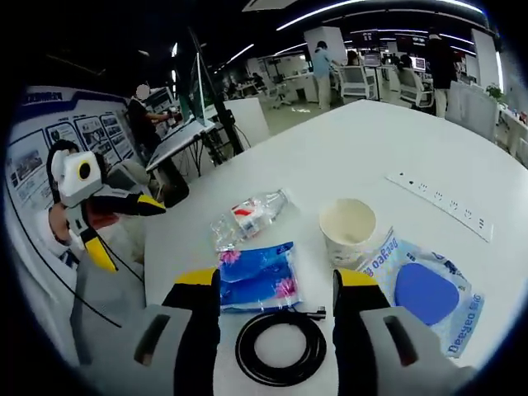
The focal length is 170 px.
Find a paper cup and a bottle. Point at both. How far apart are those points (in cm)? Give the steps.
Paper cup: at (347, 223), depth ≈ 22.1 cm
Bottle: at (248, 218), depth ≈ 28.0 cm
Gap across the image ≈ 14.2 cm
Depth gap = 28.0 - 22.1 = 5.9 cm
Distance = sqrt(gap across the image^2 + depth gap^2) = sqrt(14.2^2 + 5.9^2) = 15.4 cm
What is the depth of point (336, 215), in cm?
21.7
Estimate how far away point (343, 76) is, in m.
2.23
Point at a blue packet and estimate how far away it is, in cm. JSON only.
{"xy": [397, 253], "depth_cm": 18.8}
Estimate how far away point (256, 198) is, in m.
0.30
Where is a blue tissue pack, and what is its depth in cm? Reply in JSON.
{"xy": [411, 274], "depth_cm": 15.5}
